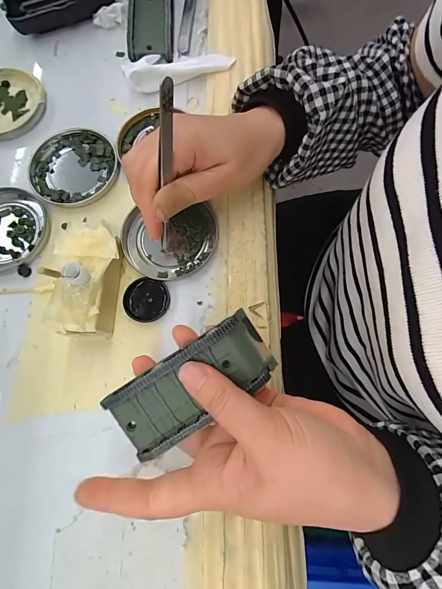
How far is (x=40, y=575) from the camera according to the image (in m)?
0.23

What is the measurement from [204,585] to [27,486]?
0.451 feet

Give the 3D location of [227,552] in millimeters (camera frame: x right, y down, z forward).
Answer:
(5, 164, 215)

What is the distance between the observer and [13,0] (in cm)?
32.6

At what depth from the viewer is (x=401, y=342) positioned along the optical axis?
0.595 ft

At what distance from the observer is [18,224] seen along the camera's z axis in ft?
0.93

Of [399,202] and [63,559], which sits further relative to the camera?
[63,559]

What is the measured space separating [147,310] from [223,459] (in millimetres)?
127

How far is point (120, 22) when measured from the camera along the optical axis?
0.33 meters

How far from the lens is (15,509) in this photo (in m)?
0.24

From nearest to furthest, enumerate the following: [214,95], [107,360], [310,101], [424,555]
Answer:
1. [424,555]
2. [310,101]
3. [107,360]
4. [214,95]

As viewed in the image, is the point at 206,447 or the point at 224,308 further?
the point at 224,308

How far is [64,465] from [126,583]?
0.279 feet

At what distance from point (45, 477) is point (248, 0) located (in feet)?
1.60

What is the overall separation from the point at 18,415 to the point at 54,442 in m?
0.03

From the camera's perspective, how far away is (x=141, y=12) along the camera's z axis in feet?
1.04

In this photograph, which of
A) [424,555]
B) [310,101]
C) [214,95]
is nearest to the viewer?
[424,555]

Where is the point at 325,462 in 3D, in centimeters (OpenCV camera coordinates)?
(4.8, 7.6, 14.9)

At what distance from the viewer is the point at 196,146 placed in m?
0.21

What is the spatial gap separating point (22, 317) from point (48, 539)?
15.8 cm

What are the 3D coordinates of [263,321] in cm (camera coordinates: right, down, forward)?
(3.4, 2.1, 25.2)

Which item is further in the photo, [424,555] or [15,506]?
[15,506]

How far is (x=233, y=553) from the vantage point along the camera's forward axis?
214mm
